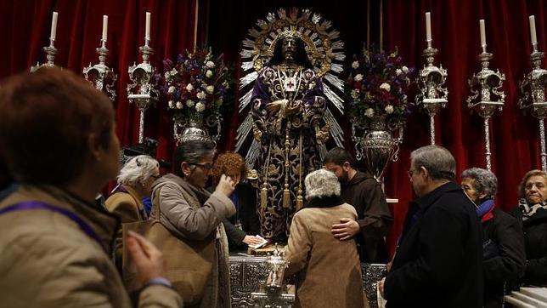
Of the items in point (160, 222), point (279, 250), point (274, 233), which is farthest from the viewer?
point (274, 233)

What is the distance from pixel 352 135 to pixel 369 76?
714 mm

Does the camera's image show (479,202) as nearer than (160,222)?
No

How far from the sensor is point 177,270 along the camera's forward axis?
2191 mm

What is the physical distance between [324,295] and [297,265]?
253 mm

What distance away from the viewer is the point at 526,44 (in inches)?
203

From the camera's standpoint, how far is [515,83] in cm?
514

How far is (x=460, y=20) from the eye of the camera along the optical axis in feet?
17.3

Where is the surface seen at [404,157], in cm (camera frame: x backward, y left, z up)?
(-527, -149, -4)

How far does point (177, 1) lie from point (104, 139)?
5.13 meters

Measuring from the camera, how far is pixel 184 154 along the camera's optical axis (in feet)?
8.16

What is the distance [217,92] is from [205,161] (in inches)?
105

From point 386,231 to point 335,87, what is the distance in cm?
231

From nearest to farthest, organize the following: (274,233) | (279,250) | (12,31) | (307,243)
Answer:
(307,243) < (279,250) < (274,233) < (12,31)

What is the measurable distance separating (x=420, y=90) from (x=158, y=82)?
9.73ft

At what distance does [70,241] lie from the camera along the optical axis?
874 millimetres

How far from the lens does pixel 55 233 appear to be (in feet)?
2.85

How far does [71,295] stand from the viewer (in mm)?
834

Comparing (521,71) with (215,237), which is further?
(521,71)

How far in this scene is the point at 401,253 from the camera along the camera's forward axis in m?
2.37

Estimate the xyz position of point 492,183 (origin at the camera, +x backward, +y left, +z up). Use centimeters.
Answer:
(-336, -158, -21)

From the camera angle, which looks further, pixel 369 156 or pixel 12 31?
pixel 12 31

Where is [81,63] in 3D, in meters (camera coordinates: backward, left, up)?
(-5.54, 2.29, 1.08)
